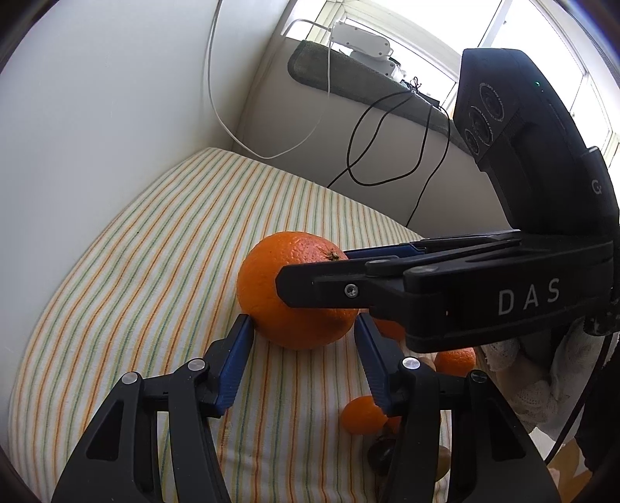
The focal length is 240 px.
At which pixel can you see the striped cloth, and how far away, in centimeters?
(147, 279), 13.0 centimeters

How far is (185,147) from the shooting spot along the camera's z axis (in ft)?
0.739

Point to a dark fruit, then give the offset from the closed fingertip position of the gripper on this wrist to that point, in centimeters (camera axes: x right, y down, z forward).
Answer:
(382, 453), offset (4.4, 7.6, -3.6)

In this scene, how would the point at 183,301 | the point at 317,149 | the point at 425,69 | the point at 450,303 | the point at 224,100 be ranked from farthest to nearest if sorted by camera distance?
the point at 425,69, the point at 317,149, the point at 224,100, the point at 183,301, the point at 450,303

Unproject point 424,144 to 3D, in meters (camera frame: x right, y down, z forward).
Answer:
(0.219, -0.208, 0.363)

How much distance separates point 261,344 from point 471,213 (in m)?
0.543

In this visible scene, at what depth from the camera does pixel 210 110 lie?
0.239 meters

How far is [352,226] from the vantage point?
10.49 inches

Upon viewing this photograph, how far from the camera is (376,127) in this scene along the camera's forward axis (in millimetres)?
354

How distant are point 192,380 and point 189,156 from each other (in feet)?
0.864

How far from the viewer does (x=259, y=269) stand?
117 mm

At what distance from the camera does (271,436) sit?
0.319 feet

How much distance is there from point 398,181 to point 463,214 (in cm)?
19.4

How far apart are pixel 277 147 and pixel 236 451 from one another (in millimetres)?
431

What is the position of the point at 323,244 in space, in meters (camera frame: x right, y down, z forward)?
(0.010, -0.007, 0.129)

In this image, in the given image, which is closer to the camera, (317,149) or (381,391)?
(381,391)

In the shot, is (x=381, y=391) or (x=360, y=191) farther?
(x=360, y=191)

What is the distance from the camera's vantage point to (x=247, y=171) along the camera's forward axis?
0.855 feet

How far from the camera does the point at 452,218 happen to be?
46.8 centimetres
